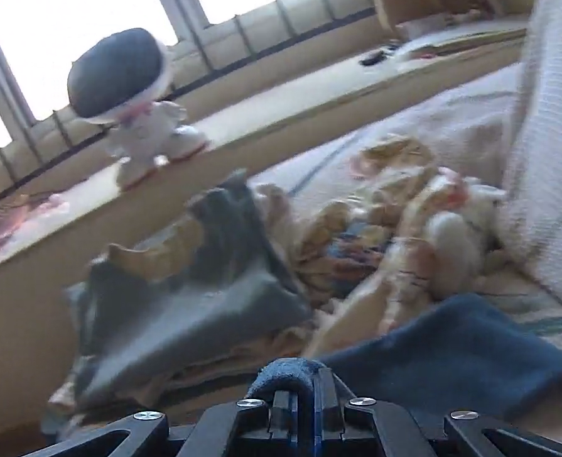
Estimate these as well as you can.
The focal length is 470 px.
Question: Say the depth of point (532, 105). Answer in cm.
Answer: 41.2 centimetres

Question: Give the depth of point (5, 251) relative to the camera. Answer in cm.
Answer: 96.8 centimetres

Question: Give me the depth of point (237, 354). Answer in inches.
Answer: 17.3 inches

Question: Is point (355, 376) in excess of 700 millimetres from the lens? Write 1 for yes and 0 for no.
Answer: 0

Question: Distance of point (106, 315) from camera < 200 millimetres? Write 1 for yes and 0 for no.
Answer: 0

